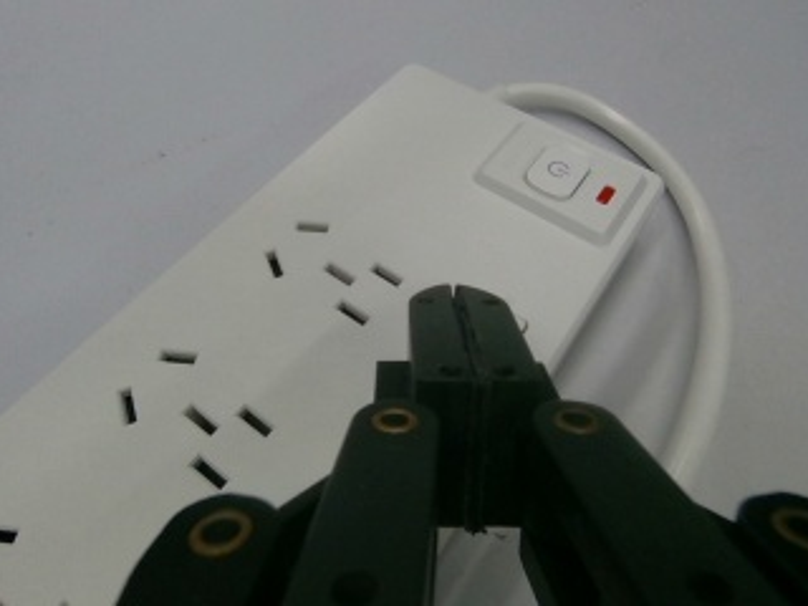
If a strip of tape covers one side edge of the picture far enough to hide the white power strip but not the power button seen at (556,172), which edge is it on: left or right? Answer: Left.
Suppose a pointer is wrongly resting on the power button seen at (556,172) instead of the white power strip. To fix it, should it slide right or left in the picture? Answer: Left.
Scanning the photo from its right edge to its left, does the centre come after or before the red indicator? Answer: After.
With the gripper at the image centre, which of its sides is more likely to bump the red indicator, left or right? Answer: Right.
